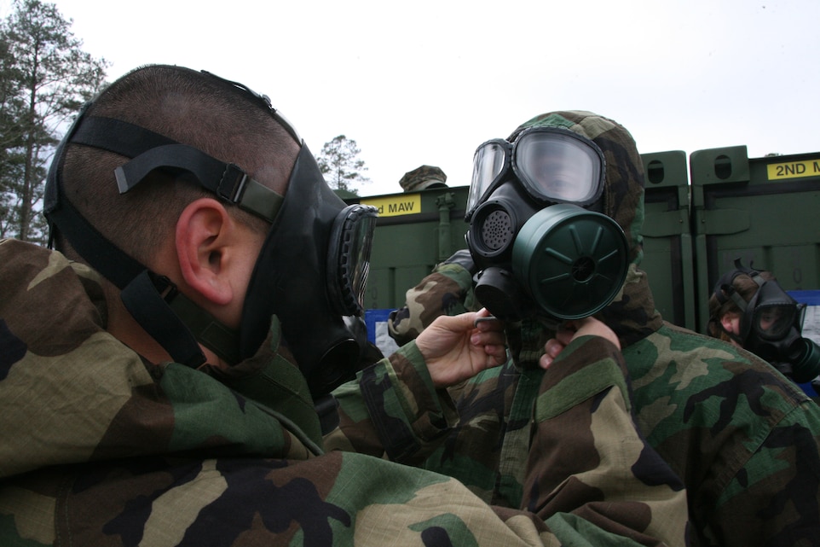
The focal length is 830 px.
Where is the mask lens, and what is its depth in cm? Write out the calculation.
Position in the image: (352, 256)
Edge pixels: (348, 314), (356, 205)
Apparent size = √((356 − 348)² + (314 − 205)²) = 109 px
Actual size ≈ 7.9 cm
Distance = focal length × actual size ÷ apparent size = 830 × 7.9 ÷ 109 = 60.2 cm
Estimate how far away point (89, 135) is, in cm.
53.8
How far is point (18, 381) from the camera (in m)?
0.420
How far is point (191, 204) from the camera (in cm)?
52.5
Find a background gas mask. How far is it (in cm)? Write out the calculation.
Position in the image: (544, 228)
Edge pixels: (527, 129), (559, 320)
Apparent size = √((559 − 527)² + (320 − 129)²) = 194 px
Actual size ≈ 16.0 cm
Distance = focal length × actual size ÷ apparent size = 830 × 16.0 ÷ 194 = 68.5 cm
